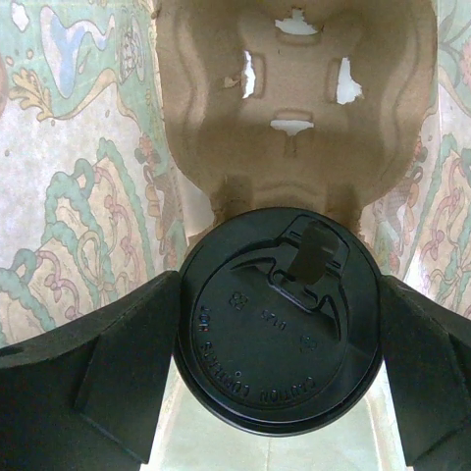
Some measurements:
Operator: Judging by the image, how wide do you think the round black lid is? Roughly is fine.
Robot: 7 cm.
Operator: Depth estimate for the round black lid, please. Roughly is fine.
Robot: 14 cm.
